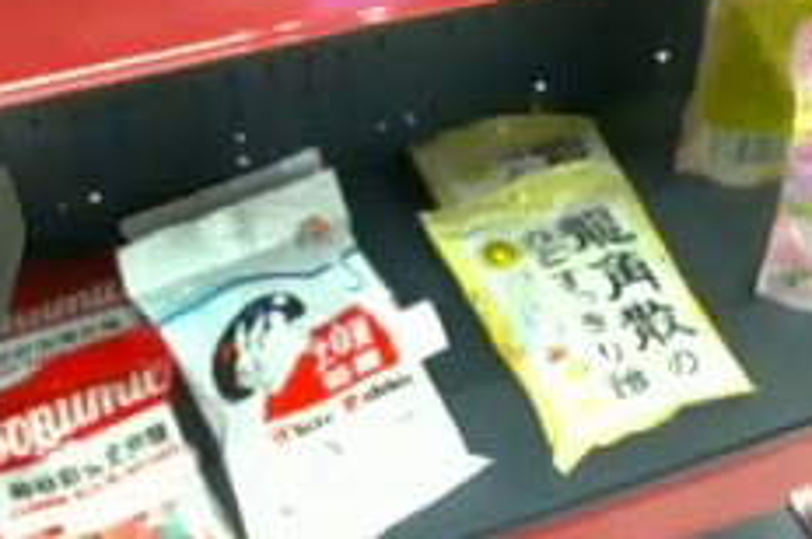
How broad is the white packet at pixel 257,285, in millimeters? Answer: About 121 millimeters across.
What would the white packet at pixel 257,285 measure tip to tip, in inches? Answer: Roughly 8.4 inches.
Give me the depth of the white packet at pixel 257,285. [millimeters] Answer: The camera is 669 millimeters from the white packet at pixel 257,285.
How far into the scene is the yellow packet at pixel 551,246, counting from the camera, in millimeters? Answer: Somewhere near 717 millimeters.
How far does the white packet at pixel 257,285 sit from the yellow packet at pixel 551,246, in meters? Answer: My estimate is 0.186 meters.
